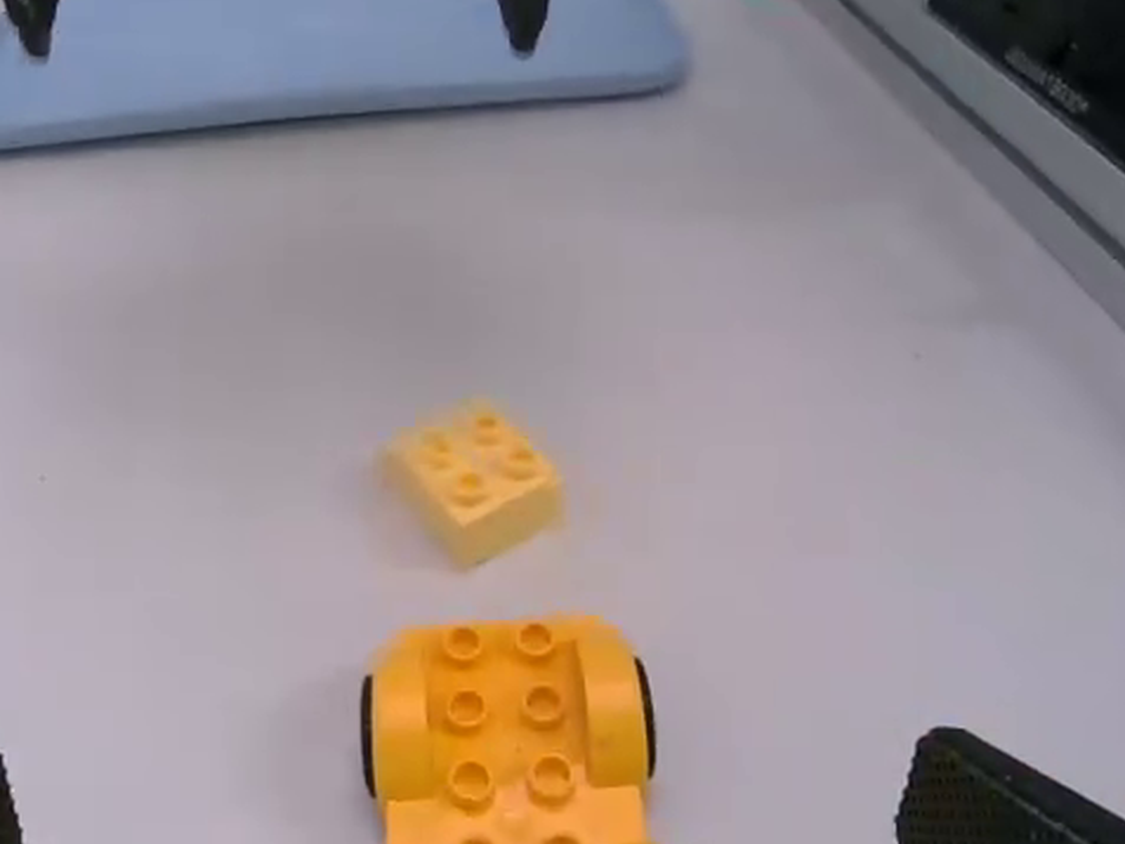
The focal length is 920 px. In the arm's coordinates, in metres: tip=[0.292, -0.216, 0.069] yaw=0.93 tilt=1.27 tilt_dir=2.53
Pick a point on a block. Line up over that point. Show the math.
Block: pixel (475, 482)
Going straight down, the gripper lands: below the image
Offset right in the image ≈ -0.004 m
Offset up in the image ≈ 0.131 m
Image right, in the arm's axes = (cos(yaw), sin(yaw)) = (cos(0.93), sin(0.93)) = (0.598, 0.802)
Image up, in the arm's axes = (-sin(yaw), cos(yaw)) = (-0.802, 0.598)
Move = offset right × image right + offset up × image up = -0.004 × (0.598, 0.802) + 0.131 × (-0.802, 0.598) = (-0.107, 0.075) m
New position = tip + move = (0.292, -0.216) + (-0.107, 0.075) = (0.185, -0.141) m
Distance to move = √((-0.107)² + 0.075²) = 0.131 m
Lined up before moving (within 0.02 m)? 0.131 ≥ 0.02, so no
